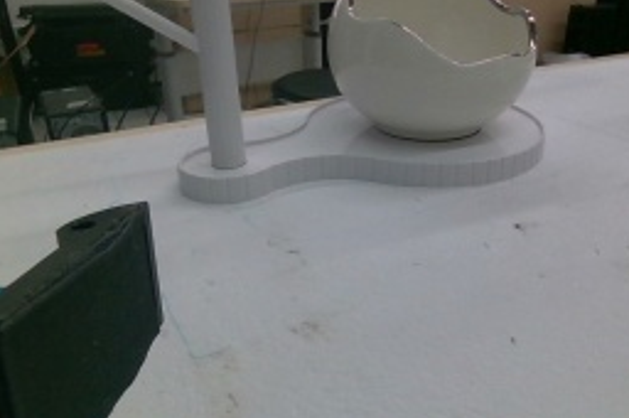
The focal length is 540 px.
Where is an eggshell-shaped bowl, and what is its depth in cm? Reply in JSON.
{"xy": [441, 70], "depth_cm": 30.0}
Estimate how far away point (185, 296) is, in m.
0.22
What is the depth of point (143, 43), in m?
2.19
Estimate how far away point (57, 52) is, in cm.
224.7
